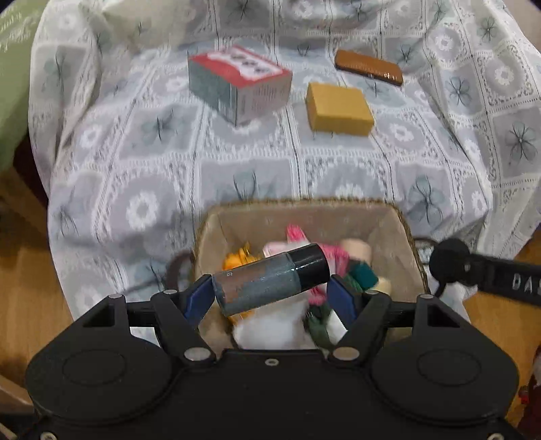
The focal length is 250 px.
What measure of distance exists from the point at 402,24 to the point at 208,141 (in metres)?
0.488

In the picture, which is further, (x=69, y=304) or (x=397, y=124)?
(x=397, y=124)

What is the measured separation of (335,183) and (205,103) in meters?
0.222

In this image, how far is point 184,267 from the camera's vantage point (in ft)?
0.712

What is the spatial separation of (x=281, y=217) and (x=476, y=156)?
1.210ft

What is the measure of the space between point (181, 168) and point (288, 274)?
201mm

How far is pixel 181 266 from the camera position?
0.197 meters

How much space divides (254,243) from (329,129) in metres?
0.177

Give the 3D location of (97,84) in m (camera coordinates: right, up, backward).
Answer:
(-0.337, 0.263, -0.347)

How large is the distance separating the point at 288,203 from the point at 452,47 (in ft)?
1.637

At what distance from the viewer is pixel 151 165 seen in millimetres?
272

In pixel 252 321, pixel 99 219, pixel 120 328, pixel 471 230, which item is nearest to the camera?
pixel 120 328

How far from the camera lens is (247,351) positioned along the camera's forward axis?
0.199 feet

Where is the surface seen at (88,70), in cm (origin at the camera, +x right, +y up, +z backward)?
(-31.2, 25.5, -28.3)

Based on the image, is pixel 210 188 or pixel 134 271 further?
pixel 134 271

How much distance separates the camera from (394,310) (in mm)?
84

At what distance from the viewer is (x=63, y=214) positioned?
0.236 meters

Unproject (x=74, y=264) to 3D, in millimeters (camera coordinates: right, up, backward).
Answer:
(-256, -56, -249)

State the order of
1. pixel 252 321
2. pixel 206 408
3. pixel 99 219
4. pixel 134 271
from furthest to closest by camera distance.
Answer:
pixel 134 271 > pixel 99 219 > pixel 252 321 > pixel 206 408

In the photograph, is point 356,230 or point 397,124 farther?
point 397,124

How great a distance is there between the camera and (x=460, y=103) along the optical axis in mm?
345

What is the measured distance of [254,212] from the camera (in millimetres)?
258

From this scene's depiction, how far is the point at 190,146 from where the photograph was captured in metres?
0.287
